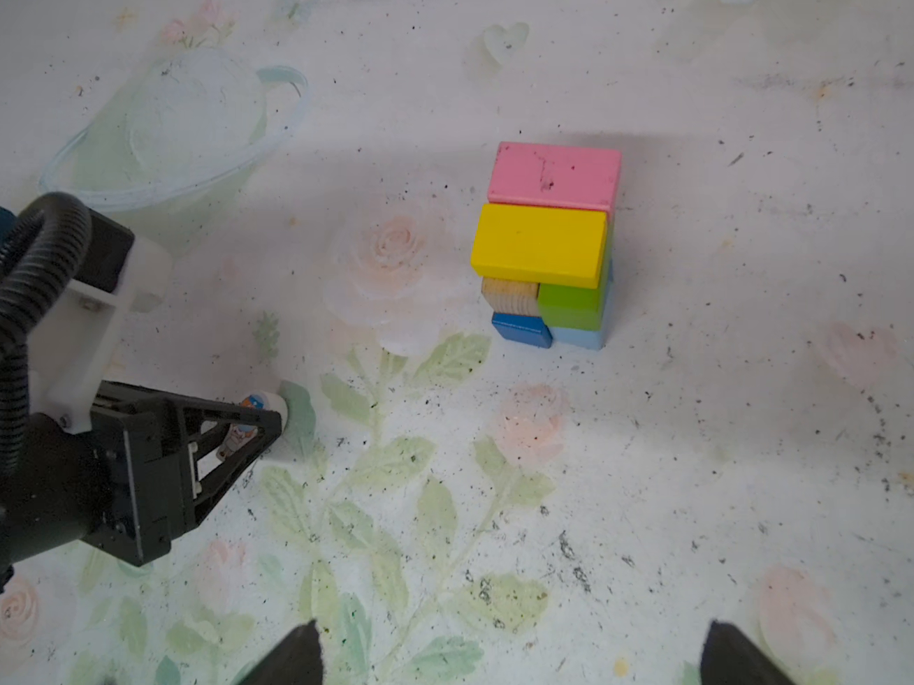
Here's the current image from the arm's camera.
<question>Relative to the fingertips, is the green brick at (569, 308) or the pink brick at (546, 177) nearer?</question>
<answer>the green brick</answer>
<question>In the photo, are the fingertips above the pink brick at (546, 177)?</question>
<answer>no</answer>
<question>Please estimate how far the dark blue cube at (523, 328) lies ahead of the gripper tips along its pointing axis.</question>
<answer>0.183 m</answer>
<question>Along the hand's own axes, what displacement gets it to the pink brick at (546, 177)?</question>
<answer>right by 0.019 m, up by 0.069 m and forward by 0.176 m</answer>
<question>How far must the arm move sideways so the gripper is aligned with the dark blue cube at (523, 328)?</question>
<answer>right by 0.008 m</answer>
